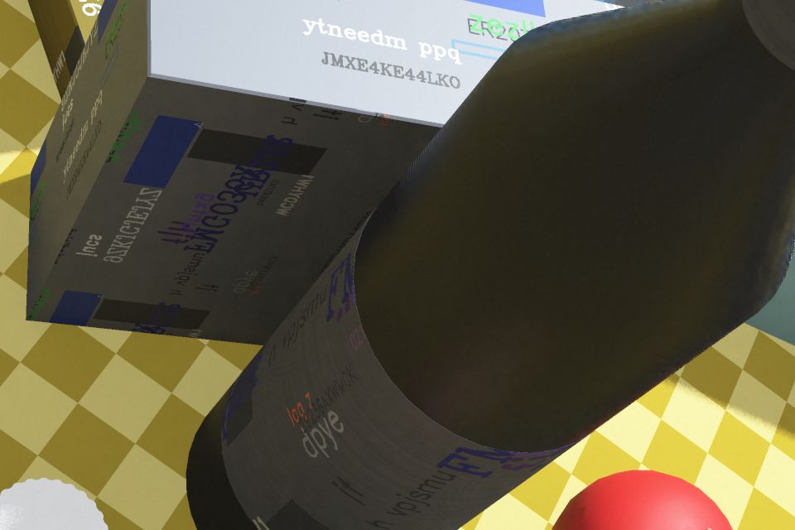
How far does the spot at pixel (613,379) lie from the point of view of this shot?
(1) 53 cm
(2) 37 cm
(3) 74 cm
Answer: (2)
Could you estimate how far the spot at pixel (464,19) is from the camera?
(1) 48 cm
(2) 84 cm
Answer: (1)
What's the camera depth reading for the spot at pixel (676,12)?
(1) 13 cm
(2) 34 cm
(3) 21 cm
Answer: (2)
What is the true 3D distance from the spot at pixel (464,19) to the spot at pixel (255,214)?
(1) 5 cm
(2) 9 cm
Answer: (2)
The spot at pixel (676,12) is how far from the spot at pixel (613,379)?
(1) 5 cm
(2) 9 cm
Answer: (2)
